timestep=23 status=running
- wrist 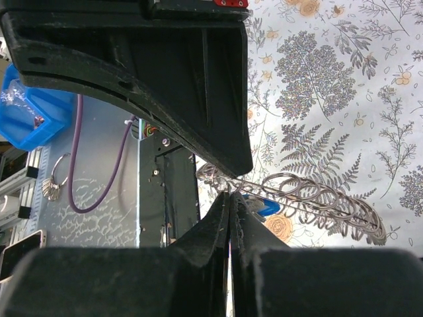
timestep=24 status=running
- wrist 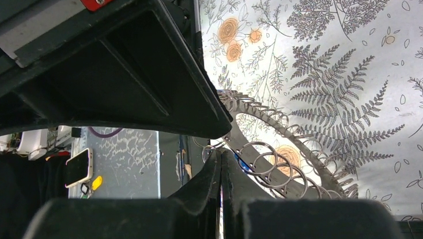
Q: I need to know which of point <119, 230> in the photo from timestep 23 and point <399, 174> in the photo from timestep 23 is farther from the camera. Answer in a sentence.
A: Of point <119, 230> in the photo from timestep 23 and point <399, 174> in the photo from timestep 23, the one sitting further away is point <119, 230> in the photo from timestep 23.
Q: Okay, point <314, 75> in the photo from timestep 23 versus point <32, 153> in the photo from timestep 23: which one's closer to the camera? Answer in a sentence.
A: Of point <314, 75> in the photo from timestep 23 and point <32, 153> in the photo from timestep 23, the camera is closer to point <314, 75> in the photo from timestep 23.
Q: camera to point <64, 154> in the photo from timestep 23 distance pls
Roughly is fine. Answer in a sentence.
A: The camera is separated from point <64, 154> in the photo from timestep 23 by 72 centimetres.
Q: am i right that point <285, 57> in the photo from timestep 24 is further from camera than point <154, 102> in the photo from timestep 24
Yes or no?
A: Yes
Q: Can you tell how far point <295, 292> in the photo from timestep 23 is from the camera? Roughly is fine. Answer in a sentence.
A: The distance from the camera to point <295, 292> in the photo from timestep 23 comes out to 3 centimetres.
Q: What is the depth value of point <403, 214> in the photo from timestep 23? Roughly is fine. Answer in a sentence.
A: Point <403, 214> in the photo from timestep 23 is at a depth of 27 centimetres.
